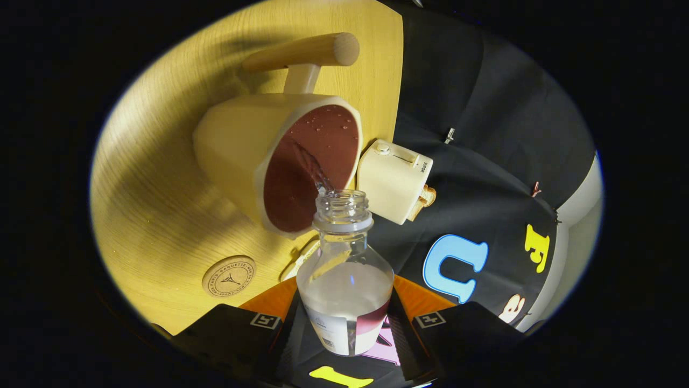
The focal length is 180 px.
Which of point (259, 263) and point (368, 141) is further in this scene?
point (368, 141)

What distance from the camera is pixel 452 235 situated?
0.64m

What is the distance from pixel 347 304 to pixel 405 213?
0.36m

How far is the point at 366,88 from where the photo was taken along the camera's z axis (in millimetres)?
251

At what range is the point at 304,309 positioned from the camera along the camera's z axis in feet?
0.32

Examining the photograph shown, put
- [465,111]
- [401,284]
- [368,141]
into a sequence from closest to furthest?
1. [401,284]
2. [368,141]
3. [465,111]

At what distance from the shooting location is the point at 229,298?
180 mm

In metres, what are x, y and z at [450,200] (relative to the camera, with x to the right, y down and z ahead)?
(0.474, -0.001, 0.726)

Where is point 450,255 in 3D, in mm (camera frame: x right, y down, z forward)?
(410, 252, 600)

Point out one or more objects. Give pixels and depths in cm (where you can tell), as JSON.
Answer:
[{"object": "table", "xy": [150, 205]}, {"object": "bottle", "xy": [344, 269], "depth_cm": 9.1}, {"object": "cup", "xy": [280, 162]}]

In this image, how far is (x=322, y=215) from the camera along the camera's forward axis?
0.296ft

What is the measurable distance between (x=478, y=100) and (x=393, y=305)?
107.2 cm

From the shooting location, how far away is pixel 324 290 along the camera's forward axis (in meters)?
0.09

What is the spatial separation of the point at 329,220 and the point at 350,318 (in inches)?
2.76

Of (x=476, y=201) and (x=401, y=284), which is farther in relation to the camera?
(x=476, y=201)

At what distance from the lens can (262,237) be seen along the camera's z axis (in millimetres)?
215

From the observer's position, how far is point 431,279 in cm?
55.6

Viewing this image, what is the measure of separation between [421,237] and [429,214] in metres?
0.13
